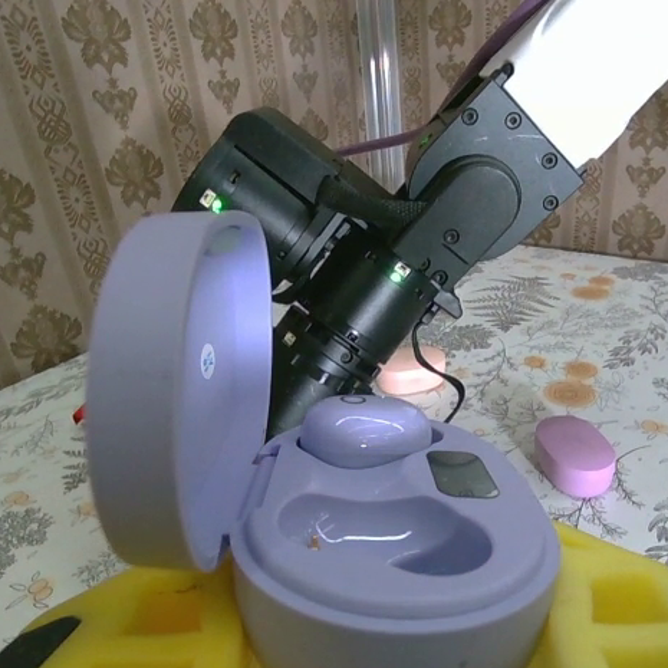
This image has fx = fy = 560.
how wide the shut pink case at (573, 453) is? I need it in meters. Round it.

0.05 meters.

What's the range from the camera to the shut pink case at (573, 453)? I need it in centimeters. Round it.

34 centimeters.

